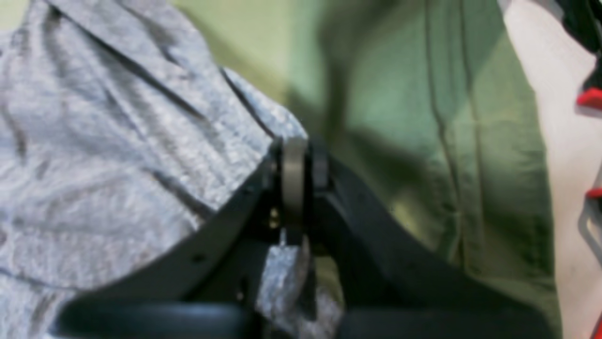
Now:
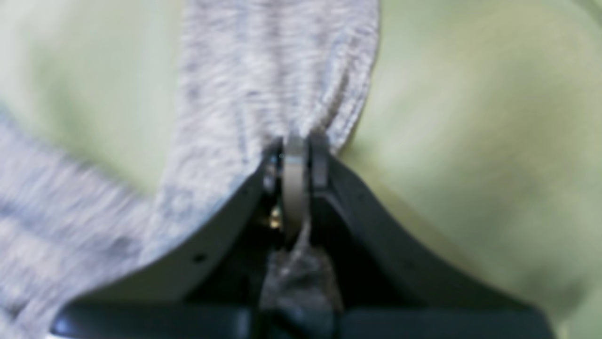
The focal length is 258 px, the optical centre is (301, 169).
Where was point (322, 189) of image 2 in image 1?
on the gripper
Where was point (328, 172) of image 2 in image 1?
on the gripper
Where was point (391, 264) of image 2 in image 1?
on the gripper
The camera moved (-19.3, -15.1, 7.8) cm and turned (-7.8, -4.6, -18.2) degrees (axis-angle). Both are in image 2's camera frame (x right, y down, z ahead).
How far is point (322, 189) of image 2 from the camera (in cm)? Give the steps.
Match in image 1: it moves with the camera, so can't triangulate
Estimated depth ~ 8.9 cm
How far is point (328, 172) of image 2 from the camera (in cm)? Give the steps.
Match in image 1: it moves with the camera, so can't triangulate
Estimated depth ~ 9.1 cm
